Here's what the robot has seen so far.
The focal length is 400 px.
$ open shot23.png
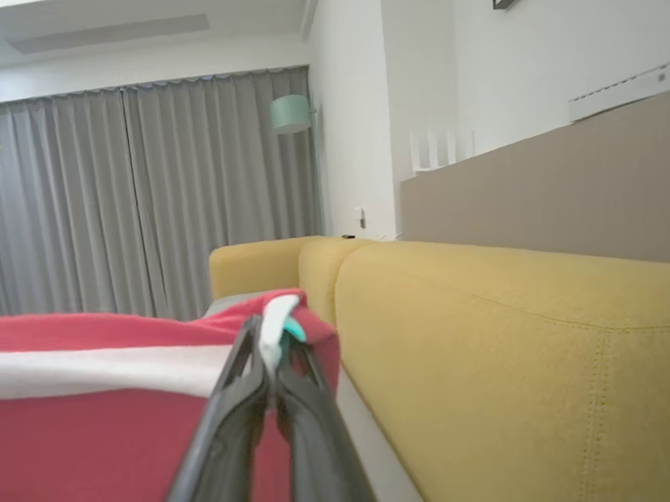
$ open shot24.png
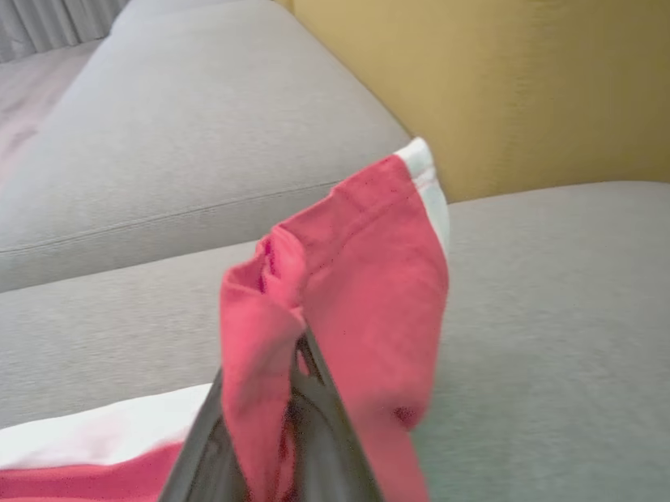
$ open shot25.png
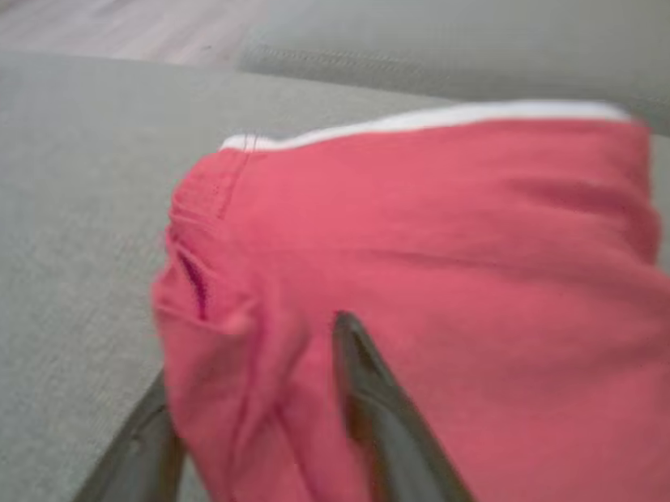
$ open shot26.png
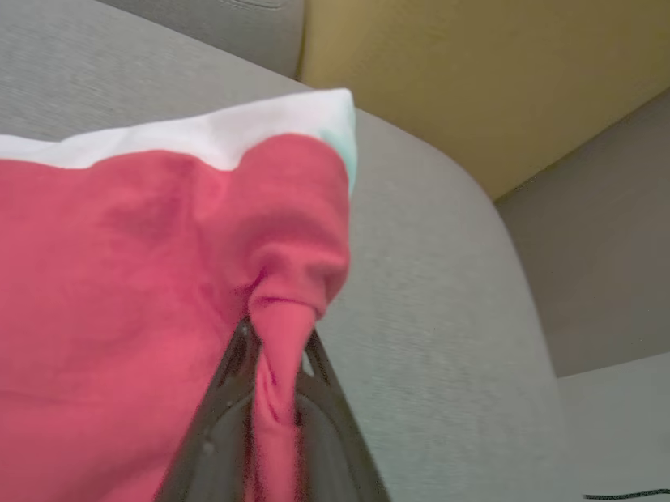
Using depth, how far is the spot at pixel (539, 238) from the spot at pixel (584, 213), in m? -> about 0.06 m
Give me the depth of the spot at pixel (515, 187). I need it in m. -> about 0.55 m
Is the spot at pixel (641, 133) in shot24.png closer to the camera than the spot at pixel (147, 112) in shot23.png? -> yes
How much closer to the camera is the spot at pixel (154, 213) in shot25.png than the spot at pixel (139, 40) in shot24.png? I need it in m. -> 0.75 m
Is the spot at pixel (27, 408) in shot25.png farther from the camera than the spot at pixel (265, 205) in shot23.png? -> no
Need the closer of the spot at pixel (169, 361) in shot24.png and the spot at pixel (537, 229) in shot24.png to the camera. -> the spot at pixel (169, 361) in shot24.png
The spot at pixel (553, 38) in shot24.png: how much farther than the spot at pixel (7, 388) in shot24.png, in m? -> about 0.18 m
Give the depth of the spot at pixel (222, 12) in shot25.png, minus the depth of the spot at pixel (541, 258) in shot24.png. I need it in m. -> 1.20 m
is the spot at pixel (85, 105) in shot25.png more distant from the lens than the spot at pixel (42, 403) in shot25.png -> yes
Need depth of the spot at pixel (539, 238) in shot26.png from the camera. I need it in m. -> about 0.55 m
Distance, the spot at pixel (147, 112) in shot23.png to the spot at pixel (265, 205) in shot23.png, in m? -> about 1.28 m
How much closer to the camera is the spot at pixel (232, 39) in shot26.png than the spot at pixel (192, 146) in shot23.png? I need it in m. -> 3.04 m
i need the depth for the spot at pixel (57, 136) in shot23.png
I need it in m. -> about 3.18 m
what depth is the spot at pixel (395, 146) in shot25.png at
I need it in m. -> about 0.21 m
